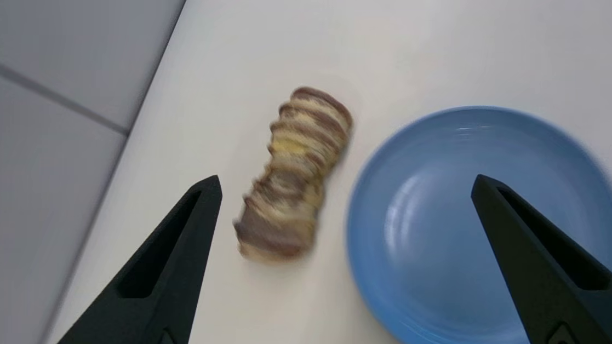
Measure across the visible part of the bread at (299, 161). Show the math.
Real span ≈ 15.3 cm
Opposite edges: (263, 262), (325, 93)
Span in pixels = √((325 − 263)² + (262 − 93)²) = 180 px
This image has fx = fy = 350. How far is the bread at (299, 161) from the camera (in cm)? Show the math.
Distance from the camera = focal length × real span ÷ span in pixels = 350 × 15.3 ÷ 180 = 29.8 cm
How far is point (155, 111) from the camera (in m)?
0.37
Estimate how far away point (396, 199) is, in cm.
30.1
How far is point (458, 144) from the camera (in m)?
0.30
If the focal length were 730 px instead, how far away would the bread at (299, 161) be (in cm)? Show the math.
Distance from the camera = focal length × real span ÷ span in pixels = 730 × 15.3 ÷ 180 = 62.0 cm
